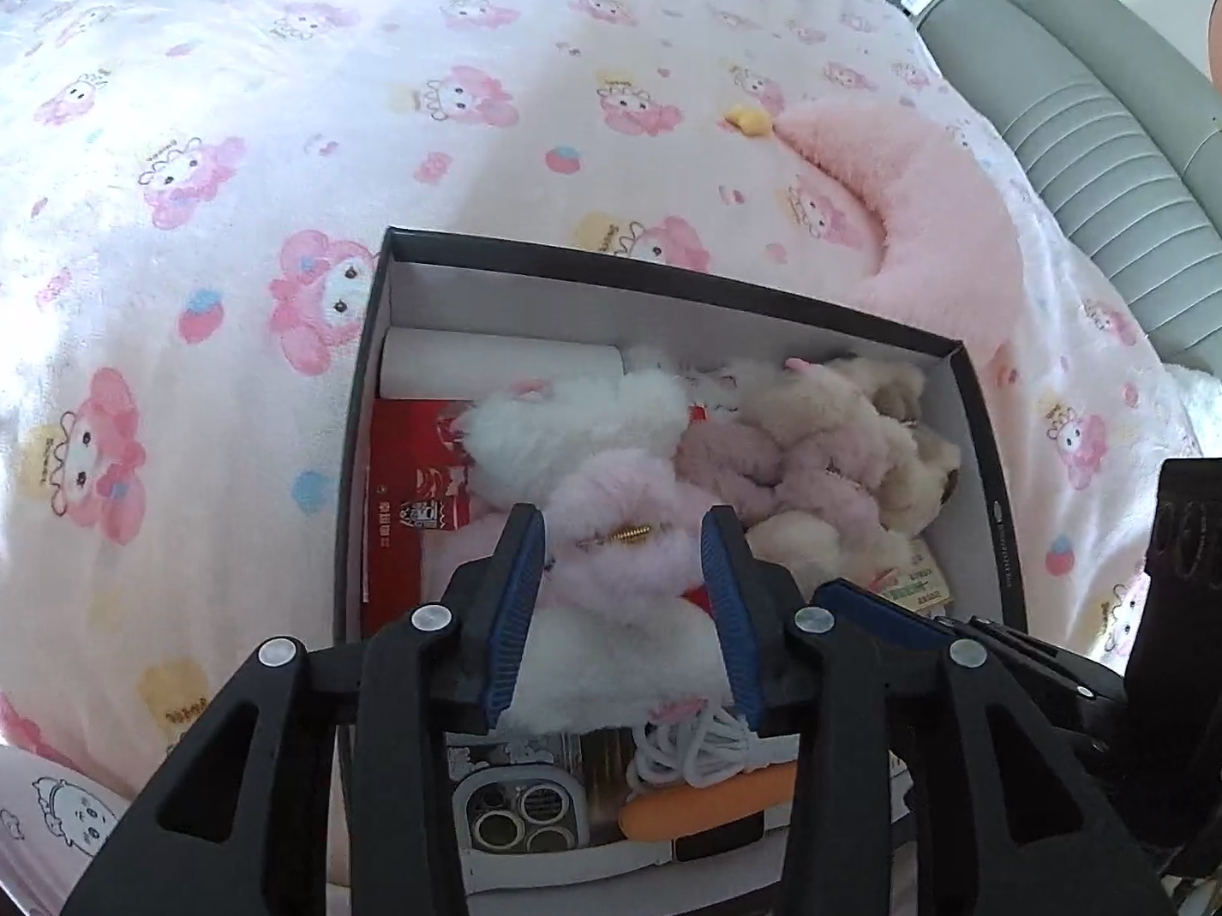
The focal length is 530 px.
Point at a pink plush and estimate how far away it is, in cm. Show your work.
Pixel: (618, 490)
Endpoints: (612, 619), (636, 449)
Span in pixels = √((636 - 612)² + (619 - 449)²) = 172 px
True span ≈ 5.0 cm
Depth = focal length × true span / span in pixels = 530 × 5.0 / 172 = 15.4 cm
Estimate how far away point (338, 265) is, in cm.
25.2
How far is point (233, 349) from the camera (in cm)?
21.1
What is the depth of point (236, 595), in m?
0.167
